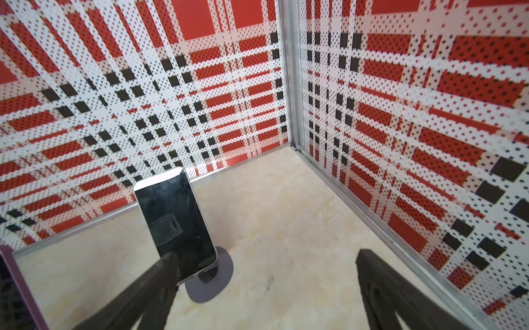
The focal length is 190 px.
Is moving up or moving down in the wrist cam view what aims the gripper at the phone stand at pixel [206, 284]?
a. up
b. down
Answer: b
What's the distance between the gripper's fingertips and the dark phone at pixel [166, 200]?
a. 0.22 m
b. 0.11 m
c. 0.05 m
Answer: a
Should the end effector go left or right so it's aligned with the phone stand at pixel [206, 284]?
a. right
b. left
Answer: b
If the end effector travels 0.3 m straight along where it's pointed, does it stop short of the phone stand at pixel [206, 284]?
a. No
b. Yes
Answer: a
